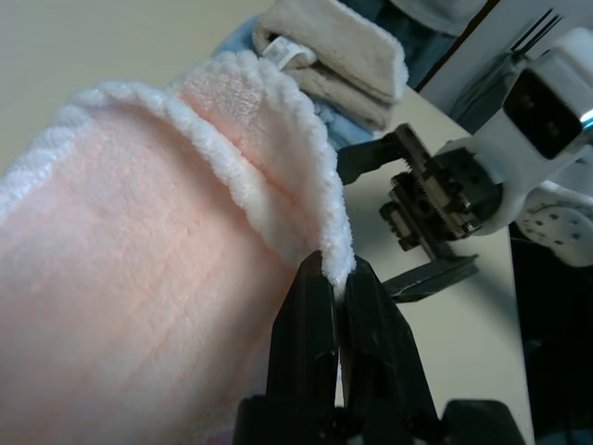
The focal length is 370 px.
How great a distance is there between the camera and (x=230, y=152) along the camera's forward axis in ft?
0.455

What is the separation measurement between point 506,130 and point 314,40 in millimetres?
188

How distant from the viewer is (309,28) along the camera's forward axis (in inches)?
12.97

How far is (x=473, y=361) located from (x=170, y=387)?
0.269m

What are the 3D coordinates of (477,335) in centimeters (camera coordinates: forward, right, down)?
(33.2, 16.5, 10.0)

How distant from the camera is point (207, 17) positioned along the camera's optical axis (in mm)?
404

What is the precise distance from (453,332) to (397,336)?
27.1 centimetres

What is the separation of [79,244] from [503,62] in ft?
5.042

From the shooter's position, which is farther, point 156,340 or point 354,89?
point 354,89

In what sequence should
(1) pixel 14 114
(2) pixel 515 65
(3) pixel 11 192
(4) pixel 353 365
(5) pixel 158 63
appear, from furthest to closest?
(2) pixel 515 65, (5) pixel 158 63, (1) pixel 14 114, (3) pixel 11 192, (4) pixel 353 365

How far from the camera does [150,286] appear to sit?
145 millimetres

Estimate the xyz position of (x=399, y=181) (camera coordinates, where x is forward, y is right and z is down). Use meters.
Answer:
(0.243, 0.068, -0.029)

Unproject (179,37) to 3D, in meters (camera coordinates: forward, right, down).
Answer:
(0.357, -0.116, -0.185)

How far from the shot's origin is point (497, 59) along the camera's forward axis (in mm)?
1346

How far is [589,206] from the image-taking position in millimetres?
249

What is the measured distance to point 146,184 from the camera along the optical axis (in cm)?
14.6

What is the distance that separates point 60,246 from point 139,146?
4.9cm

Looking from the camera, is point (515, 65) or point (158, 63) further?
point (515, 65)

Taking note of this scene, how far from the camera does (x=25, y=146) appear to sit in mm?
218

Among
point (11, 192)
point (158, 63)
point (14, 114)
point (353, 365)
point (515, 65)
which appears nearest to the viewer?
point (353, 365)

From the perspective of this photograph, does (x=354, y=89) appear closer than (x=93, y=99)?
No

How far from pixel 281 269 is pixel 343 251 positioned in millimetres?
39

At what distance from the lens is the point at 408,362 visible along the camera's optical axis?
0.075 m
